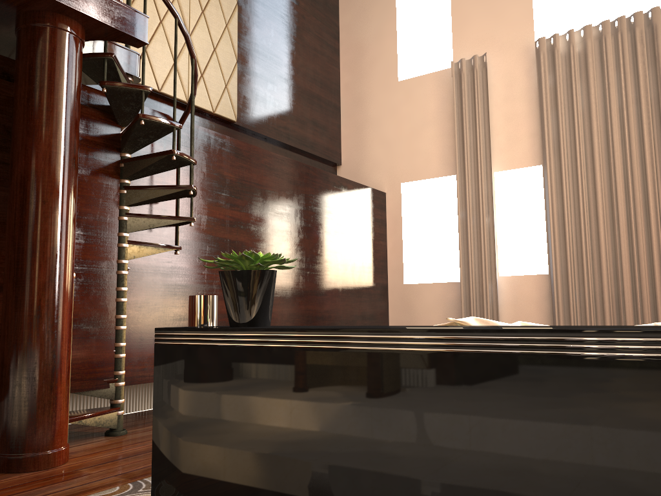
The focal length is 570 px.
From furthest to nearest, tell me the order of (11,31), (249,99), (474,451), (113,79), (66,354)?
(249,99), (113,79), (11,31), (66,354), (474,451)

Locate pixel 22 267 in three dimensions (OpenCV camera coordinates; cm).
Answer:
(-145, 9, 269)

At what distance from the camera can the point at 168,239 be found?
383 cm

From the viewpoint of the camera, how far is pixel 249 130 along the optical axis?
5560mm

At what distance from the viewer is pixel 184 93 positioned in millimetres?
4824

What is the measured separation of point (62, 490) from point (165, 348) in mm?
1245

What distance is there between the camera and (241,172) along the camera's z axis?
4494 mm

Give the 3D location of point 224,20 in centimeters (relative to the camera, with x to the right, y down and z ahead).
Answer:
(-98, -210, 529)

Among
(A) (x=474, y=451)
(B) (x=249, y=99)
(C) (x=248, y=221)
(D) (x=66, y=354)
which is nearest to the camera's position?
(A) (x=474, y=451)

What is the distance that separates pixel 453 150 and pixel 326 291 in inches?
83.2

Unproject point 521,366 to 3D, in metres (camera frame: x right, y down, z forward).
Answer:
(0.34, 0.21, 1.01)

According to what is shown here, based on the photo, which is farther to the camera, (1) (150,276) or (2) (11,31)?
(1) (150,276)

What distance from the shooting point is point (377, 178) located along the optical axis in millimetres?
6593

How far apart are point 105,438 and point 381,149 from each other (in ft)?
14.5

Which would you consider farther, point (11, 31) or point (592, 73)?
point (592, 73)

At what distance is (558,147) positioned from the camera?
5449mm

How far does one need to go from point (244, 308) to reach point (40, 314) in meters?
1.69

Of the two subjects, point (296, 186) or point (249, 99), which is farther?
point (249, 99)

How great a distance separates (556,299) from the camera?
5.31m

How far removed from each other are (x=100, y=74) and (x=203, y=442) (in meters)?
2.68

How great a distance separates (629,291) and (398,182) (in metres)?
2.60

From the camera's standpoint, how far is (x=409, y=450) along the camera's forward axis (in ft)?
3.66

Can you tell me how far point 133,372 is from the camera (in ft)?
11.6
